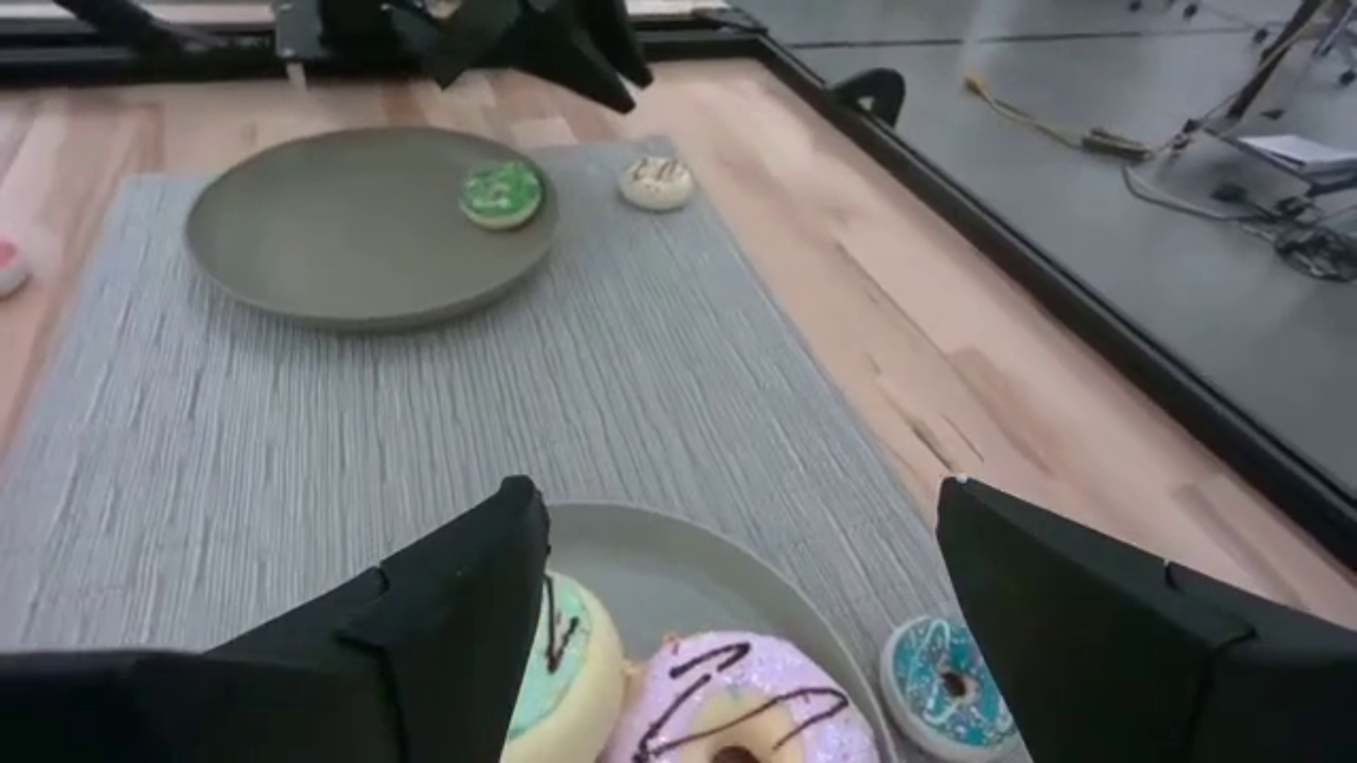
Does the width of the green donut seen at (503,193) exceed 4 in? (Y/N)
N

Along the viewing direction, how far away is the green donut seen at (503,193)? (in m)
Approximately 0.411 m

